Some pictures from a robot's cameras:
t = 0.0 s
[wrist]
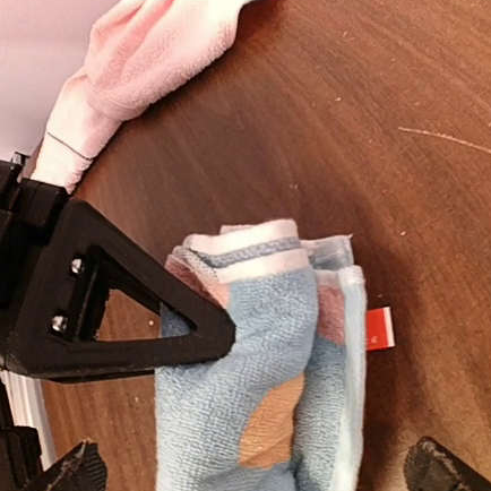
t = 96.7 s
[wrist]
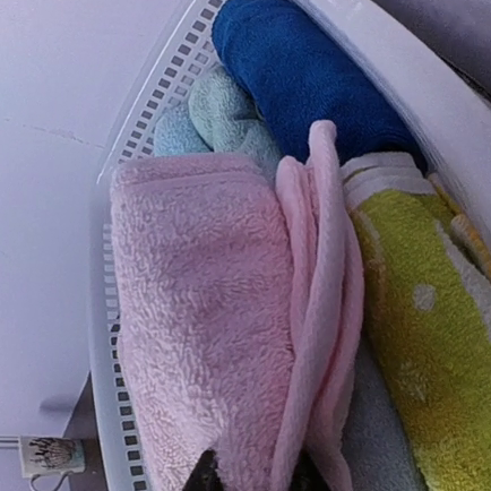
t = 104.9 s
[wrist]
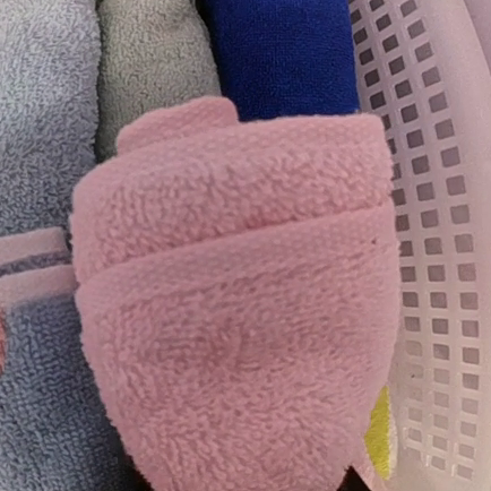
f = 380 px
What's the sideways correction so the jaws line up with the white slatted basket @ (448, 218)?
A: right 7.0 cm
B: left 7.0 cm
A
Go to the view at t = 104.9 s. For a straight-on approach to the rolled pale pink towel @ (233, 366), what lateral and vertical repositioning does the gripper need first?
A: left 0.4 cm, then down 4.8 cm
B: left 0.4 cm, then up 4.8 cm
B
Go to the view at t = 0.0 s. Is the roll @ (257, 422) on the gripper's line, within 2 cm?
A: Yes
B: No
A
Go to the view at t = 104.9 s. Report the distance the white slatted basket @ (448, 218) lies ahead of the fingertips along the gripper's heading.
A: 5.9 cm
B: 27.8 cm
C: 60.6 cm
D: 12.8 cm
A
